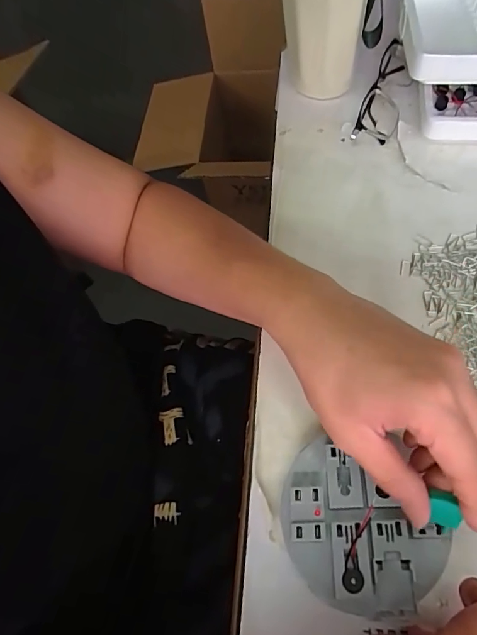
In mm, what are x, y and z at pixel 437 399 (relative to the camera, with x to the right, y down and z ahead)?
(90, 37, 181)

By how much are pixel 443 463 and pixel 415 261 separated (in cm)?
19.7

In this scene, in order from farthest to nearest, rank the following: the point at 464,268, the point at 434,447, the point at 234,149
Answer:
the point at 234,149, the point at 464,268, the point at 434,447

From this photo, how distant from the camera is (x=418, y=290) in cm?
33.3

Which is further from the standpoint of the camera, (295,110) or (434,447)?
(295,110)

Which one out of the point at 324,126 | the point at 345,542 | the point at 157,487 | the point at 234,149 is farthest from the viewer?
the point at 234,149

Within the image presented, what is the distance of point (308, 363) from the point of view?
0.224m

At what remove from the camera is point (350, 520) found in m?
0.252

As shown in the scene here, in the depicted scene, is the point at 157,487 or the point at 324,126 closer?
the point at 157,487

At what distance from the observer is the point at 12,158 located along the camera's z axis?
0.267 meters

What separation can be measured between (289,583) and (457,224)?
309mm

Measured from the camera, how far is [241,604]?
26.1 cm

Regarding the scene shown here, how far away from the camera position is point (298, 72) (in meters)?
0.428

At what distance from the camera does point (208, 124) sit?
1.019 m

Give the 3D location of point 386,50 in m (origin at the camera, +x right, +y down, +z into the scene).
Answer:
(0.166, -0.297, 0.442)

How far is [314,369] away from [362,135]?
28.7 centimetres

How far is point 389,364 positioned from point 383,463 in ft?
0.197

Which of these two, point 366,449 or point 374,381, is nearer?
point 374,381

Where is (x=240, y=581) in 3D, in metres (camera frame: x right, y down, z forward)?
(0.003, 0.164, 0.268)

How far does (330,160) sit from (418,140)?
8.9 centimetres

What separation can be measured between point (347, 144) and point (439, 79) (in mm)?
100

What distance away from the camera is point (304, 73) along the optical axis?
0.424 metres

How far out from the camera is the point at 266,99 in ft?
3.045
